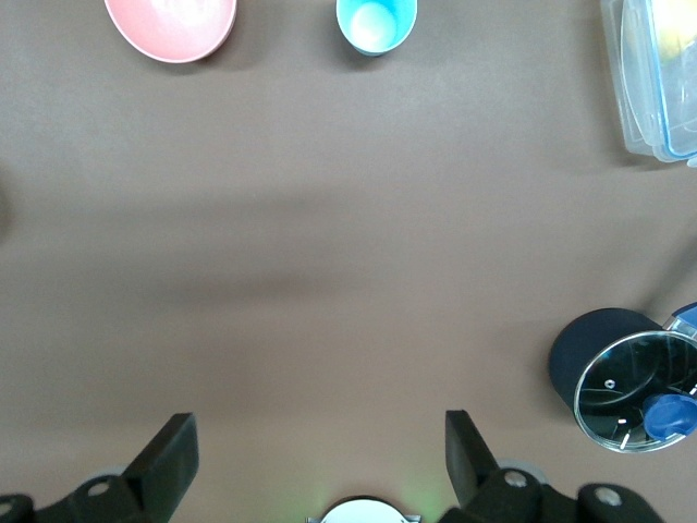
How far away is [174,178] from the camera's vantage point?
533mm

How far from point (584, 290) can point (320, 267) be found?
0.36 m

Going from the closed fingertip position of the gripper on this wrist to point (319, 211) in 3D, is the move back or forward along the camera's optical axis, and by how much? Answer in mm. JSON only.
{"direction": "forward", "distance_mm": 380}

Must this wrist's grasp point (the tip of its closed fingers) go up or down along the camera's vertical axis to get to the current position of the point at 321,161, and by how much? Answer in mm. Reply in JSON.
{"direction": "up", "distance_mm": 186}

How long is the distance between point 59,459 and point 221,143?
57.1 centimetres

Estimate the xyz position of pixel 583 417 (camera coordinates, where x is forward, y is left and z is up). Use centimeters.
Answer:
(54.2, -30.1, -20.1)

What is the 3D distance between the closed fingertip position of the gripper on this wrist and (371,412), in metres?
0.50

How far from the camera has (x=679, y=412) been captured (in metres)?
0.49

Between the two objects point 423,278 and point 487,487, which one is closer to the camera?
point 487,487

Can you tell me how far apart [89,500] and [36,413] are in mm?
708

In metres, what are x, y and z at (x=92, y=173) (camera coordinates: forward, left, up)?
(0.532, 0.330, 0.114)

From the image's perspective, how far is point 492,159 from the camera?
1.715 ft

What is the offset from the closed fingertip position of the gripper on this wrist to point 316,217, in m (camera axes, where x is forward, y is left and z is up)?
(0.382, 0.034, 0.119)

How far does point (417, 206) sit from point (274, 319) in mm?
249

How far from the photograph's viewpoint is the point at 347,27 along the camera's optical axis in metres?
0.47

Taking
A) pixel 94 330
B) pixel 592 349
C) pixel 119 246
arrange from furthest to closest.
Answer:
pixel 94 330 > pixel 119 246 > pixel 592 349

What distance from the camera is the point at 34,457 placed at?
2.179ft

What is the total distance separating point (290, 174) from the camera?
531mm

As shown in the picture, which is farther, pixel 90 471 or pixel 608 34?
pixel 90 471

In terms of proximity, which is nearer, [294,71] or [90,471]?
[294,71]

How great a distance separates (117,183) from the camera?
53.5cm

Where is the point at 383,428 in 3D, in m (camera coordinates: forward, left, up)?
(0.640, -0.050, -0.252)

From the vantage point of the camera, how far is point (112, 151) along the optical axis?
524 mm

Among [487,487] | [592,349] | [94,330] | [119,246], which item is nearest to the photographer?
[487,487]

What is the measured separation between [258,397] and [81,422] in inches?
11.15

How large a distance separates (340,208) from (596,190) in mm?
326

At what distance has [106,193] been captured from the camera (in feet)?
1.77
